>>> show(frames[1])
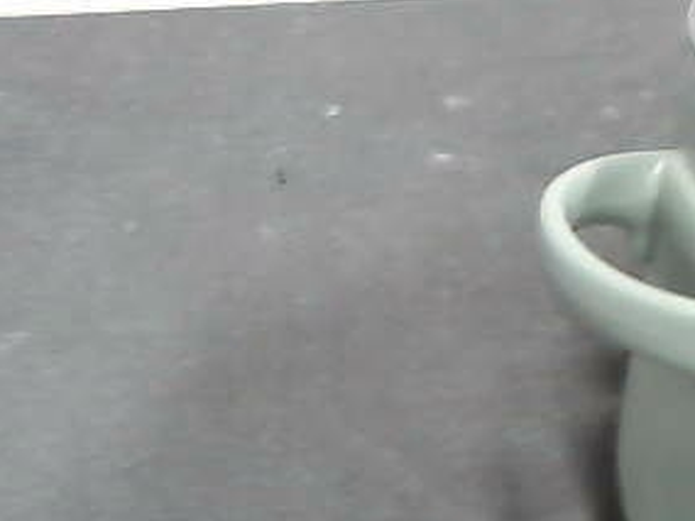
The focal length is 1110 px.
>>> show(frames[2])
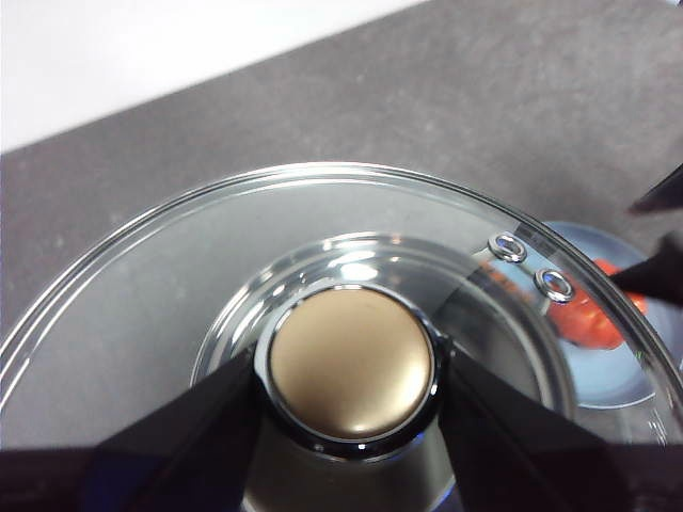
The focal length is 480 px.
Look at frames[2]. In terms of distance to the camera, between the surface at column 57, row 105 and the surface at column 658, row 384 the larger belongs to the surface at column 57, row 105.
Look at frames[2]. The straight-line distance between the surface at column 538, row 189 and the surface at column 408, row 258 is 18.7 in.
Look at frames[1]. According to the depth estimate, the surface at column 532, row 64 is 25.4 in from the camera.
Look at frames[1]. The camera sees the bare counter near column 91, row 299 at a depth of 16.9 in.
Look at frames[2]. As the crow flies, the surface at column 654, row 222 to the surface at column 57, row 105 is 30.1 in.
